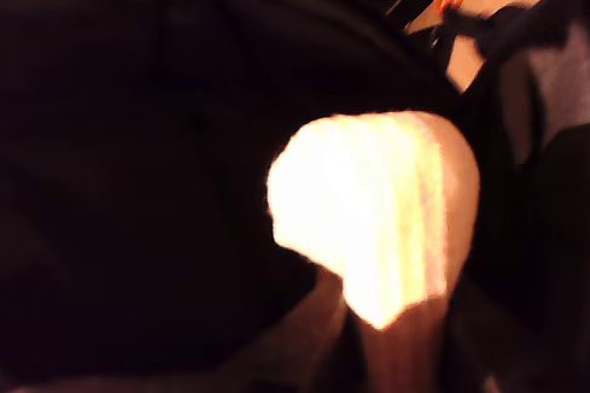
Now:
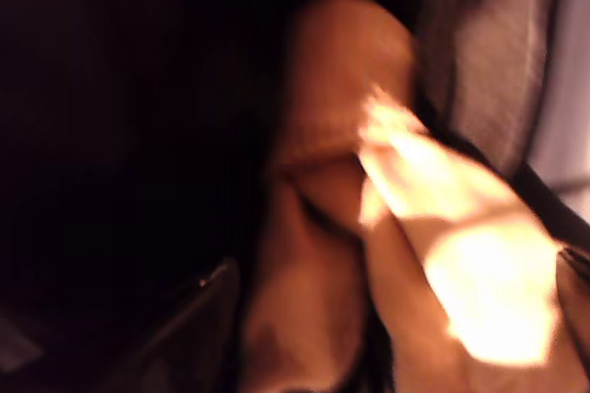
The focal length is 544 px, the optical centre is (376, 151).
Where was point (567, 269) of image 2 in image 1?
on the gripper
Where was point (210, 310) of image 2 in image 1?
on the gripper
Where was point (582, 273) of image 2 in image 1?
on the gripper
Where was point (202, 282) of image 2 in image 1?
on the gripper
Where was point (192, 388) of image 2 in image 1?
on the gripper
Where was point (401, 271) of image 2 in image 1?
out of view
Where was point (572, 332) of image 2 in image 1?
on the gripper
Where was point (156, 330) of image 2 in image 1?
on the gripper
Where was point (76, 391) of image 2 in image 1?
on the gripper
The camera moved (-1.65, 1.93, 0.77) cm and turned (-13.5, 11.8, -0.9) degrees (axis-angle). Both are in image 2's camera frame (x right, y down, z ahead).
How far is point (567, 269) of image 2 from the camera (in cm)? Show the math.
Same point in image 1: it moves with the camera, so can't triangulate
Estimated depth ≈ 12.3 cm
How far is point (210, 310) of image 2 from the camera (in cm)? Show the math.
Same point in image 1: it moves with the camera, so can't triangulate
Estimated depth ≈ 11.5 cm
